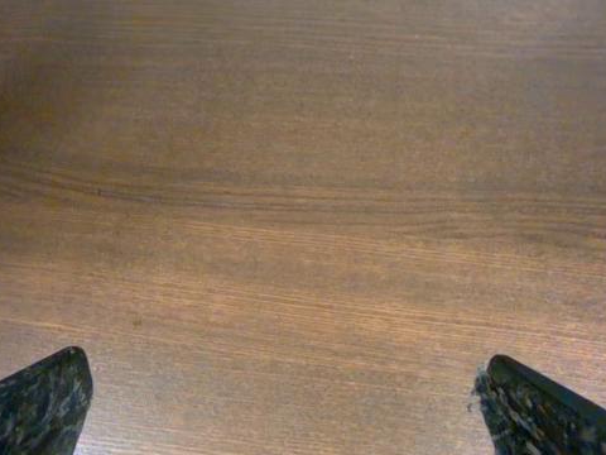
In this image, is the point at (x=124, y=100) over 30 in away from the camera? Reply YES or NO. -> NO
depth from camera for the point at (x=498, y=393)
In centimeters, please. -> It's 9.2 cm away.
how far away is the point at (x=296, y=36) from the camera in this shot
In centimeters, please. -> Roughly 39.3 cm from the viewpoint.
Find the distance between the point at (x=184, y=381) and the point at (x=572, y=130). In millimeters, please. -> Best guess: 360 mm.
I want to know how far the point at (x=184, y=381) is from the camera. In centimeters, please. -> Roughly 29.1 cm.
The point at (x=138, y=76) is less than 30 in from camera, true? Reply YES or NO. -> YES
